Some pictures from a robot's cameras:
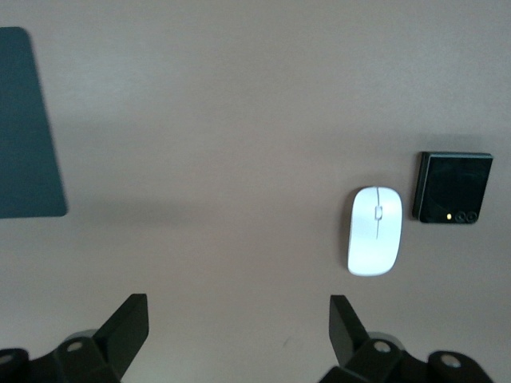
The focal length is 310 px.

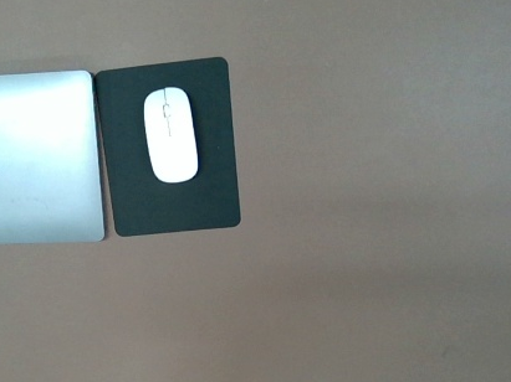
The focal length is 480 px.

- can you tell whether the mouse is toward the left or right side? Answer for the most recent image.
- left
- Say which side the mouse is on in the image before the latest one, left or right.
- right
